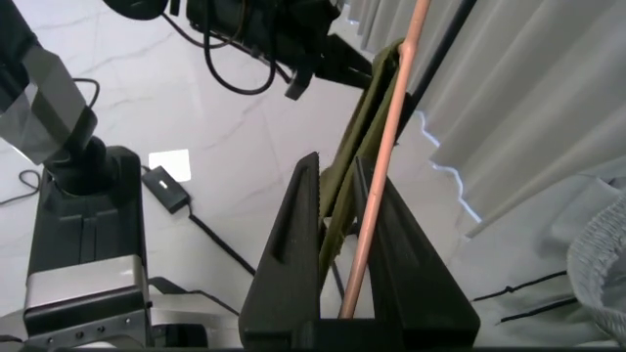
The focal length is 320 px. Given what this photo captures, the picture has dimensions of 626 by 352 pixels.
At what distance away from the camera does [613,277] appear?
368 mm

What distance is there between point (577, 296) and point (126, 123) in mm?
1654

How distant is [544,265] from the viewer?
1.676 feet

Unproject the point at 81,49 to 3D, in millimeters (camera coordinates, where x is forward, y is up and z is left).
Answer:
(1679, 677, 1230)

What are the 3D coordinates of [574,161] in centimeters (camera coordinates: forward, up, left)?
(97.8, 4.1, -83.4)

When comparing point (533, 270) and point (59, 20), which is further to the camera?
point (59, 20)

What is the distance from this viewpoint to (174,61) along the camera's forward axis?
176.0 centimetres

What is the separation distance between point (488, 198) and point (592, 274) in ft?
3.62

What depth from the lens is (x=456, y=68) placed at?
1385 millimetres

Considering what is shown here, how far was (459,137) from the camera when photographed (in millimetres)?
1415

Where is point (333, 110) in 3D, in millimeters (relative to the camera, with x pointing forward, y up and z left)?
(1739, 358, -126)

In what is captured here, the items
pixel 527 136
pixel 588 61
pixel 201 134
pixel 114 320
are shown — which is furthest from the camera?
pixel 201 134

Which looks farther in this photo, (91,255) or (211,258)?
(211,258)

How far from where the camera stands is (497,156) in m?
1.29

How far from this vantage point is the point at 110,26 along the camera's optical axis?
1.82 metres

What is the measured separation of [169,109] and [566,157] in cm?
165.4

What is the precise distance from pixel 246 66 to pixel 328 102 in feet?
1.72

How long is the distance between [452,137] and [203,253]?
3.871ft

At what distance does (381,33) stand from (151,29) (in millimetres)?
1372

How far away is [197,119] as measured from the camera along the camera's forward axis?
1551 mm

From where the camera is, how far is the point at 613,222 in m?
0.37

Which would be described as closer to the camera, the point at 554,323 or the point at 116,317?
the point at 554,323

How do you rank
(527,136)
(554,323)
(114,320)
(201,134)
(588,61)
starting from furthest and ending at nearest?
(201,134) > (527,136) > (588,61) > (114,320) > (554,323)
